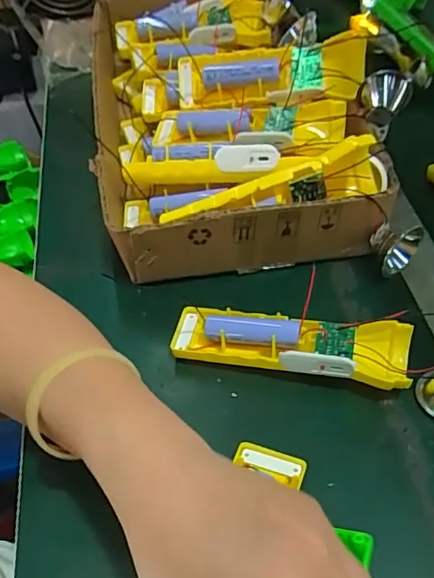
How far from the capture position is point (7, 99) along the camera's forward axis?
101.3cm

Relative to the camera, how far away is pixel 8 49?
100.7cm

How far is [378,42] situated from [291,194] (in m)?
0.390

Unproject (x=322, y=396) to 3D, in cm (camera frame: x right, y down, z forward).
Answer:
(7.4, 7.6, 34.6)

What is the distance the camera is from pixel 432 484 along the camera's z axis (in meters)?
0.293

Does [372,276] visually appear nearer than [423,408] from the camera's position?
No

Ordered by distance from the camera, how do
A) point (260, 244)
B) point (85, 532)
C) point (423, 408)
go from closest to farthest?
point (85, 532)
point (423, 408)
point (260, 244)

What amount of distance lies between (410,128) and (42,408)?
613 millimetres

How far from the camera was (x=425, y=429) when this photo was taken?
323mm

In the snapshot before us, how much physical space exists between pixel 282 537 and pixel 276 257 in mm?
279

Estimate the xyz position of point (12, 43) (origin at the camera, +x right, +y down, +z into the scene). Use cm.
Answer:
(-34.7, -40.0, 100.0)

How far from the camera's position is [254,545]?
0.166 metres

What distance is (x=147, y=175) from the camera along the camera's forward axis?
44.8 cm

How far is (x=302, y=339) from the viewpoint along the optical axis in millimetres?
348

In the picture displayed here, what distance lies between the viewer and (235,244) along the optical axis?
0.404 metres

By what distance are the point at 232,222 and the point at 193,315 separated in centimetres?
7.1

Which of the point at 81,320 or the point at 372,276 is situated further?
the point at 372,276

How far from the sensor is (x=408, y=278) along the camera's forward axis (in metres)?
0.422

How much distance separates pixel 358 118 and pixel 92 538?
0.387 metres

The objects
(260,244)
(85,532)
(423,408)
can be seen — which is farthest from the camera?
(260,244)

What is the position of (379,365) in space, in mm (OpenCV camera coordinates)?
(109, 53, 337)

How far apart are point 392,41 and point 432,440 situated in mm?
533
